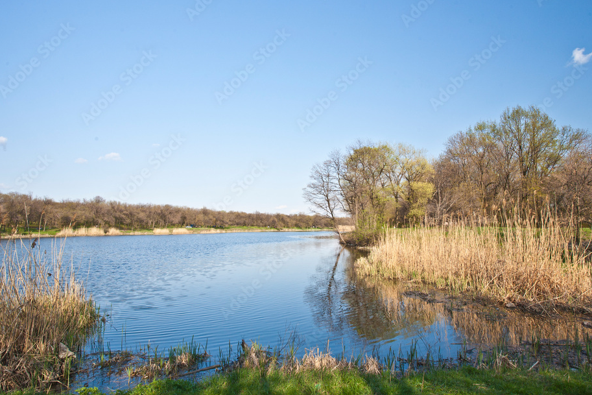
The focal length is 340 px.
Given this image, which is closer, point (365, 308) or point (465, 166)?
point (365, 308)

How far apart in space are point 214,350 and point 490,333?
236 inches

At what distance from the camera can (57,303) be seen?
627 cm

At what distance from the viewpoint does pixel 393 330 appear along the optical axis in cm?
806

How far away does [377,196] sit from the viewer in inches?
1190

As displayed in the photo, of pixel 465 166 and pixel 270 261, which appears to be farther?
pixel 465 166

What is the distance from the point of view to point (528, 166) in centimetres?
2618

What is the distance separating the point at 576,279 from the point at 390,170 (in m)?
25.5

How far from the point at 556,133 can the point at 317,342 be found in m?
26.8

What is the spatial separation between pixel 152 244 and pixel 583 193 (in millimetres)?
33366

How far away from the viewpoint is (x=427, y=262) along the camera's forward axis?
13589 mm

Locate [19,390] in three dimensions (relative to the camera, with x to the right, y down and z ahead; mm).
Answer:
(-3523, 2452, 4219)

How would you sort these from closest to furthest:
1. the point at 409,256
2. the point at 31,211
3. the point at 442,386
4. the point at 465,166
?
the point at 442,386 < the point at 31,211 < the point at 409,256 < the point at 465,166

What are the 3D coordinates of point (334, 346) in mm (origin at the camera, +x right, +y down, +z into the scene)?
(793, 3107, 7024)

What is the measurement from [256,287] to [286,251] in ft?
51.4

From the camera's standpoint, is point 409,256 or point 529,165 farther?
point 529,165

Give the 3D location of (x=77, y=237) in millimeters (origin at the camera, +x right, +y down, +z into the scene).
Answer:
(-29618, 5383, 45055)

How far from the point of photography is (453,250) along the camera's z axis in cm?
1217

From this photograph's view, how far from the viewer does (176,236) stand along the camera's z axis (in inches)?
2000

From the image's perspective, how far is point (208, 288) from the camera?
13442 mm

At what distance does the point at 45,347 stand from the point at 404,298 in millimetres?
9752

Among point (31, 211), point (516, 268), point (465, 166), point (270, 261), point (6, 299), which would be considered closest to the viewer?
point (6, 299)

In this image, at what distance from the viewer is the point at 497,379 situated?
4.39 meters
